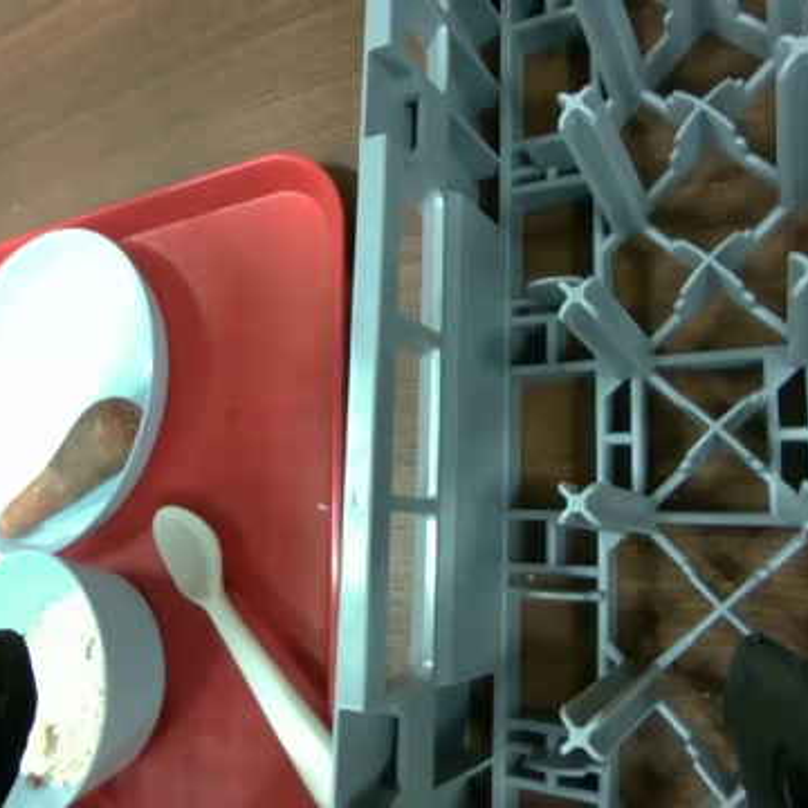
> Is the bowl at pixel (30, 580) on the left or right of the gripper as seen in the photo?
Left.
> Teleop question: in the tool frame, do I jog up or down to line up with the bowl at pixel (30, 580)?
Down.
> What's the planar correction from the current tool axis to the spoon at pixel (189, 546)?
89 mm left / 129 mm down.
